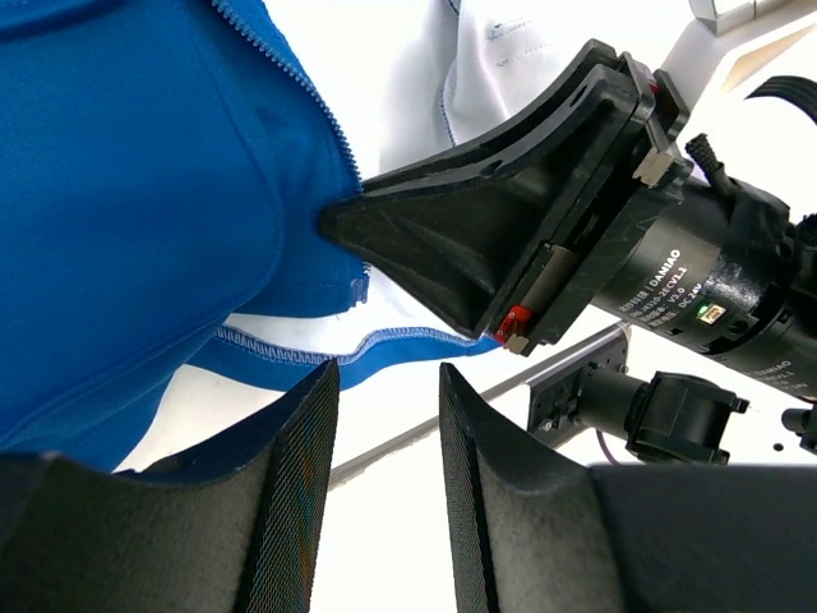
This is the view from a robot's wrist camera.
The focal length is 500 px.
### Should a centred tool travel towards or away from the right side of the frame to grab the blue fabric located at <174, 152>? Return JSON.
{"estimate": "away from"}

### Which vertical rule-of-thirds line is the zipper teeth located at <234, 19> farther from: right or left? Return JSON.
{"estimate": "right"}

